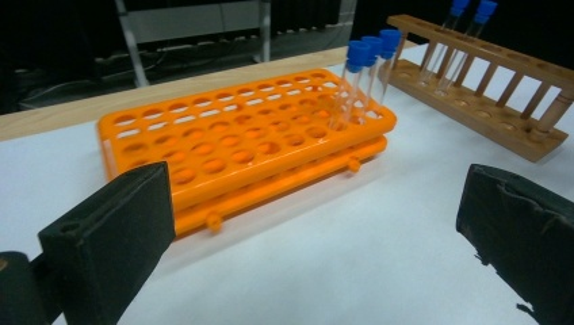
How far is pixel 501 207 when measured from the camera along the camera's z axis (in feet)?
0.24

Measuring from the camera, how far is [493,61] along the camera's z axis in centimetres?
31.4

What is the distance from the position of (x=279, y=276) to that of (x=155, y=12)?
5.402 feet

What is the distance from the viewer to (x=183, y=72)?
1802 mm

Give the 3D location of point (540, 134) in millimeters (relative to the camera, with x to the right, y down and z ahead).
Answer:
(268, -30, 308)

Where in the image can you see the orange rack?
[237,142]

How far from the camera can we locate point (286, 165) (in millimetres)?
228

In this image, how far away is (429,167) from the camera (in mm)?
297

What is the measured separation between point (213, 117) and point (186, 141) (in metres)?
0.04

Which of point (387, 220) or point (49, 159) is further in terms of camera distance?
point (49, 159)

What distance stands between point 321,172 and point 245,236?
0.277 feet

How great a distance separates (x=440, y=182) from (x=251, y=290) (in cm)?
20.4

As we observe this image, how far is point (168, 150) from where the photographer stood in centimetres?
22.1

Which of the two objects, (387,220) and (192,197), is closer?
(192,197)

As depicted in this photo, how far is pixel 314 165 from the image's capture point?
0.830 ft

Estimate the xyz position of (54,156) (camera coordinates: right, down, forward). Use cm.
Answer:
(-22.3, -0.6, 28.0)

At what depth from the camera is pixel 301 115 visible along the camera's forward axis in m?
0.27

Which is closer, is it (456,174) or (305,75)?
(456,174)
